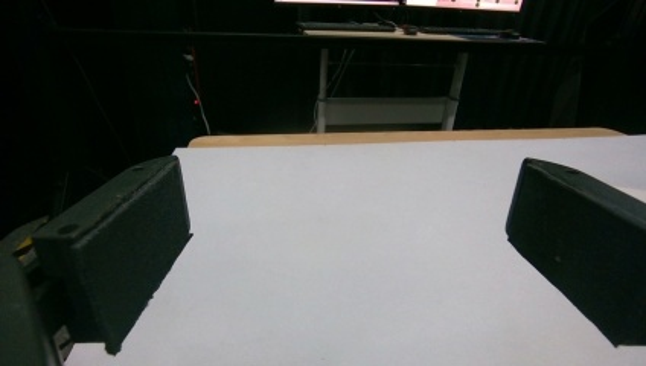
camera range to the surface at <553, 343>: 19.7 centimeters
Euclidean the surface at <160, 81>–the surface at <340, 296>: 150.5 centimeters
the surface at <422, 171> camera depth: 41.5 centimeters
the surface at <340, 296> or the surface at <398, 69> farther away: The surface at <398, 69>
